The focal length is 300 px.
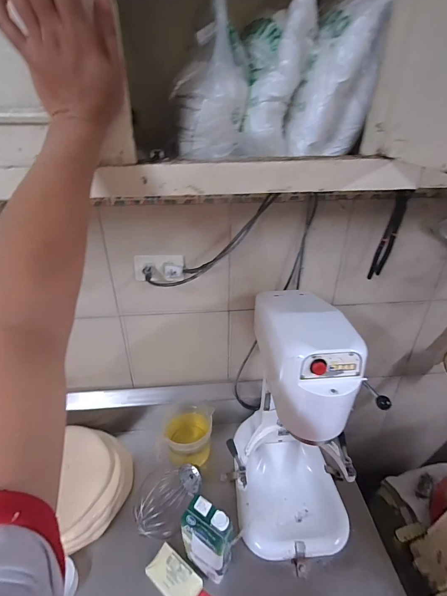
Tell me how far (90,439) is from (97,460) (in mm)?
59

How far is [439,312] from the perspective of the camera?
0.90 meters

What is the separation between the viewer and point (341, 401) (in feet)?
1.75

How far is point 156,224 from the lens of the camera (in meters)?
0.69

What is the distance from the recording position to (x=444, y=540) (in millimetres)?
645

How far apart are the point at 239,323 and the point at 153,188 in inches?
19.97

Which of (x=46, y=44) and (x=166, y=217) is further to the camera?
(x=166, y=217)

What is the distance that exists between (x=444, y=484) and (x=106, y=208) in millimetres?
1174

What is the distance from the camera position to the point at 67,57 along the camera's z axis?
0.983ft

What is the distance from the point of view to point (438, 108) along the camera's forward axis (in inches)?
15.14

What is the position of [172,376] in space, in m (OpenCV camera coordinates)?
(-0.161, 0.248, 0.950)

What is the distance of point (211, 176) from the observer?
1.399ft

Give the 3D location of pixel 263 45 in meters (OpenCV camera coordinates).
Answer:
(0.066, -0.419, 0.483)

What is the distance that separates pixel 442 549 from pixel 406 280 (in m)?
0.61

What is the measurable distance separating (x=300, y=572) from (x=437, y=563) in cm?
28.5

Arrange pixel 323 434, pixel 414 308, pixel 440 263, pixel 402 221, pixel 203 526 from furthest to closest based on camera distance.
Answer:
pixel 414 308, pixel 440 263, pixel 402 221, pixel 203 526, pixel 323 434

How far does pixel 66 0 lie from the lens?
27.2 cm

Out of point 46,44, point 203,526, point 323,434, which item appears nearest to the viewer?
point 46,44

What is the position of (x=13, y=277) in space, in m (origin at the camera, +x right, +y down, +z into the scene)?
(-0.158, -0.015, 0.222)

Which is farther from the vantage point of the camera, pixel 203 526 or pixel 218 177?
pixel 203 526

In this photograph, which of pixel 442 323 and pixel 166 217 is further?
pixel 442 323

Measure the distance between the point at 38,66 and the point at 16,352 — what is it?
0.993ft

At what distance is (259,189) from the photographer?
17.39 inches
